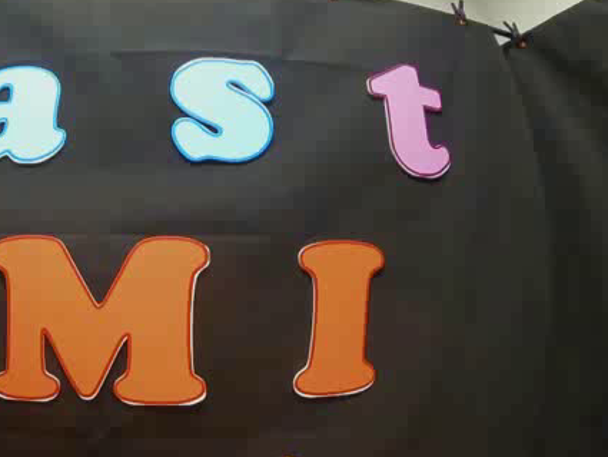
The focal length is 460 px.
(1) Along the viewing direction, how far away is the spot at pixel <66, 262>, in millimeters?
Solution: 707 mm
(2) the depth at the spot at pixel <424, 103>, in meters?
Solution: 1.031 m
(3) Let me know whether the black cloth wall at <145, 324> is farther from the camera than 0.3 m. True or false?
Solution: true
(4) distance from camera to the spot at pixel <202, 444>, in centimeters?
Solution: 72.5 cm
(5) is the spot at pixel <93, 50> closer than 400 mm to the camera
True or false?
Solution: false
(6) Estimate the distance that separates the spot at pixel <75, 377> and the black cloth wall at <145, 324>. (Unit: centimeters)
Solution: 16.4 cm
